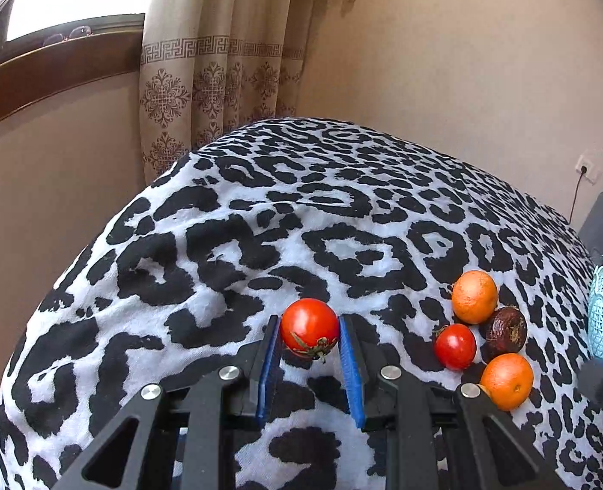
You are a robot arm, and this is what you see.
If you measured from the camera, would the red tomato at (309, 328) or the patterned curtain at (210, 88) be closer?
red tomato
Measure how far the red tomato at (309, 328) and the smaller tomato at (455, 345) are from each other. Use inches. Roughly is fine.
4
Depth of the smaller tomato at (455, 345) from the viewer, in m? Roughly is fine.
0.13
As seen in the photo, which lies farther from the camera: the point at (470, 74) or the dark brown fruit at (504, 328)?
point at (470, 74)
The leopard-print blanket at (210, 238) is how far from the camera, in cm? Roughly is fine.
18
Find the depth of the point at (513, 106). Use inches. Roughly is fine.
30
